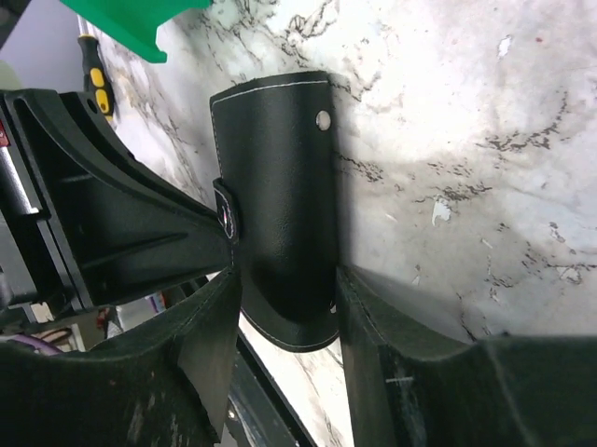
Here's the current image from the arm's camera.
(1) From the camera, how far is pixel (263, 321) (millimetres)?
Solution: About 157 mm.
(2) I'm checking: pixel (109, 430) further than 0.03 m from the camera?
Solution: Yes.
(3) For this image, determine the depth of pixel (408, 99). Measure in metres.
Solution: About 0.106 m.
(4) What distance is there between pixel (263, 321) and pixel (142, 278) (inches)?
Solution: About 2.7 in.
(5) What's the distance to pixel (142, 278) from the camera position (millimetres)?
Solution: About 181 mm.
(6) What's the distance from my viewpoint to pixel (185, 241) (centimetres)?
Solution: About 18.1 cm.
